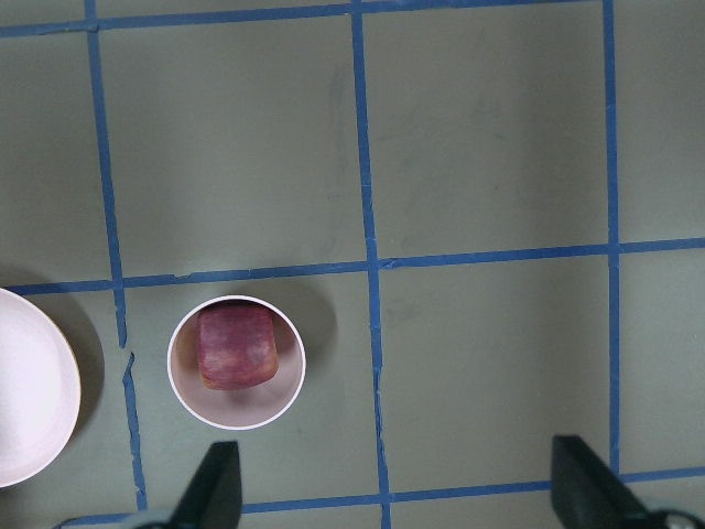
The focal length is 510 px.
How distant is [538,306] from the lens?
19.46 inches

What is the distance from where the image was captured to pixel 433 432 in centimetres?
50.6

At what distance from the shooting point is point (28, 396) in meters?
0.489

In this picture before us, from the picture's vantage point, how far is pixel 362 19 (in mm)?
462

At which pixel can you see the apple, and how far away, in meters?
(236, 349), 0.432 meters

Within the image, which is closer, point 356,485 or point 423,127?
point 423,127

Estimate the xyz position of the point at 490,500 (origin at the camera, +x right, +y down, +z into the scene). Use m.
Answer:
(0.138, 0.237, 0.516)

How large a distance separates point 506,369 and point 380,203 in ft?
0.666

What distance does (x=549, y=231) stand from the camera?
0.488 m

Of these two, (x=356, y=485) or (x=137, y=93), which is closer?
(x=137, y=93)

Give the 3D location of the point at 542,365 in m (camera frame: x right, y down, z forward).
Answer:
(0.184, 0.097, 0.500)

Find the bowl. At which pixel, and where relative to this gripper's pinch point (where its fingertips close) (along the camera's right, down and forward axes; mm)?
[284, 395], offset (-76, 60, 309)

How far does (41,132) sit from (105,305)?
169 mm

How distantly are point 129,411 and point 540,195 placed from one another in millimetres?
448

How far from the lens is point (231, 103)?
468 mm

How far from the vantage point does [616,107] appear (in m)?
0.476

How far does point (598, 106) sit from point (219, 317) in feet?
1.297

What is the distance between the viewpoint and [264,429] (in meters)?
0.507
